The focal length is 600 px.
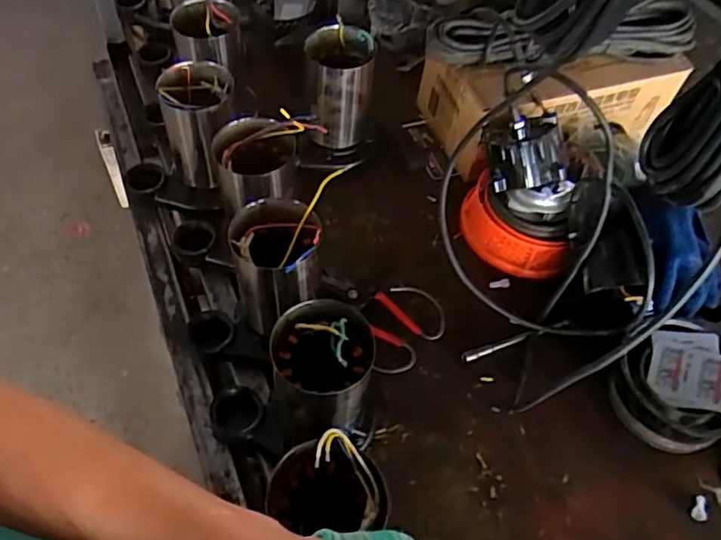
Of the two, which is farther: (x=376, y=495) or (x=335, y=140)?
(x=335, y=140)

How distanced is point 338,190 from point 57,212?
1234mm

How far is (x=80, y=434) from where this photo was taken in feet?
1.16

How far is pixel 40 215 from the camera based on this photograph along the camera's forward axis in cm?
171.0

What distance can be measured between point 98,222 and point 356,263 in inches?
47.47

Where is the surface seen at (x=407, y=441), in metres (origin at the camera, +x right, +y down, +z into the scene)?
(0.049, 0.185, 0.650)

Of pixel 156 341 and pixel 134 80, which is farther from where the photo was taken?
pixel 156 341

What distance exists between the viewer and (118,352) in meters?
1.65

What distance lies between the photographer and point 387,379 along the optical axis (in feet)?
2.24

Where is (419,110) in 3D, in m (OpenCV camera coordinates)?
(0.092, -0.255, 0.961)

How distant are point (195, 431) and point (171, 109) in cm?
36.3

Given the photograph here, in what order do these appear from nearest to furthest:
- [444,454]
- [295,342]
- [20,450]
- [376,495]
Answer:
[20,450] → [376,495] → [295,342] → [444,454]

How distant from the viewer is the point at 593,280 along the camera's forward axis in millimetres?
704

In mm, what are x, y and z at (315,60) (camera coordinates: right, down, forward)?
(-60, -275, 781)

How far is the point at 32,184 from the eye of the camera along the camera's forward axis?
5.610 feet

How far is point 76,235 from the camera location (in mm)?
1716

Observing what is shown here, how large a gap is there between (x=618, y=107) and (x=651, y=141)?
1.528 ft

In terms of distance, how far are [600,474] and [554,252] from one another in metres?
0.26

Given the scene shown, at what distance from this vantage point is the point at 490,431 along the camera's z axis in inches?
26.11

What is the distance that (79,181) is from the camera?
1.71 m

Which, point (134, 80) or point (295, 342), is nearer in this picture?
point (295, 342)

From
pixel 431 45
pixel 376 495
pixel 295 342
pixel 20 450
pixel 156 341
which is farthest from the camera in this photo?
pixel 156 341

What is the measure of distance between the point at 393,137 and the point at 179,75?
331 mm
